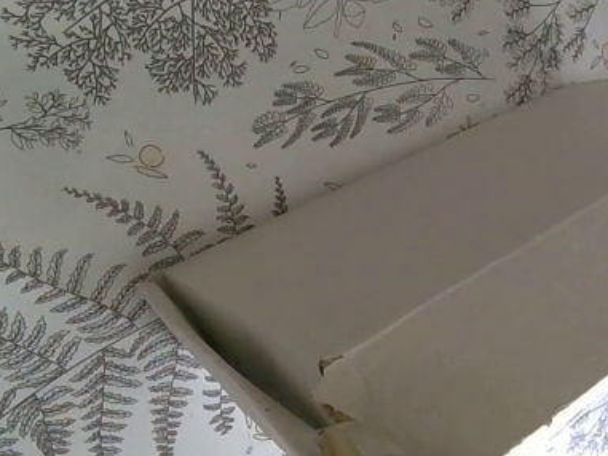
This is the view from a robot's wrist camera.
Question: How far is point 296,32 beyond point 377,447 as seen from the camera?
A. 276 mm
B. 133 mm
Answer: B. 133 mm

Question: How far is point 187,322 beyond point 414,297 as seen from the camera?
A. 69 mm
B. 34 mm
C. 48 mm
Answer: A. 69 mm

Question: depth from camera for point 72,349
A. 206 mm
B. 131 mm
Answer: A. 206 mm

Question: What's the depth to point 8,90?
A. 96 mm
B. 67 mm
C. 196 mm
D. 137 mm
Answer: C. 196 mm

